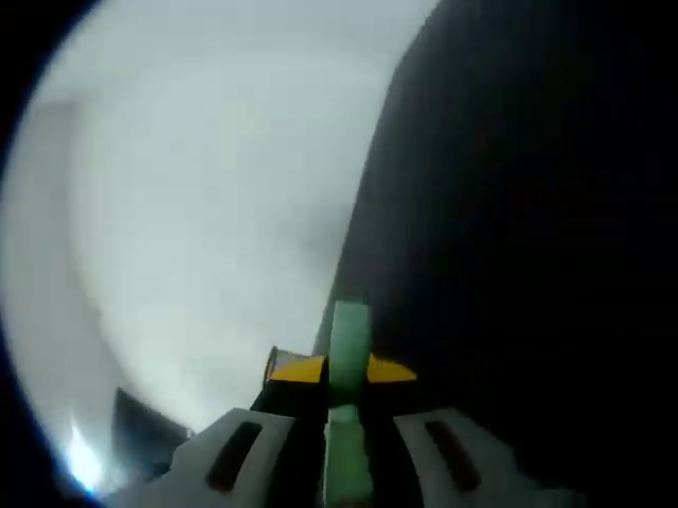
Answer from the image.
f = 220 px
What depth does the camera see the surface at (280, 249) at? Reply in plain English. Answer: Roughly 64 cm.
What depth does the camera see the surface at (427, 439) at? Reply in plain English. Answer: Roughly 4 cm.
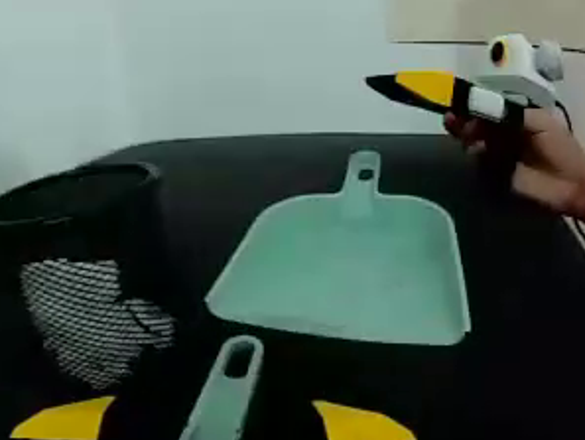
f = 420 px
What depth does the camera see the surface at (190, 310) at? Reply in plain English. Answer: Roughly 24 cm.
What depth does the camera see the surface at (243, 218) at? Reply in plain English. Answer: Roughly 37 cm.
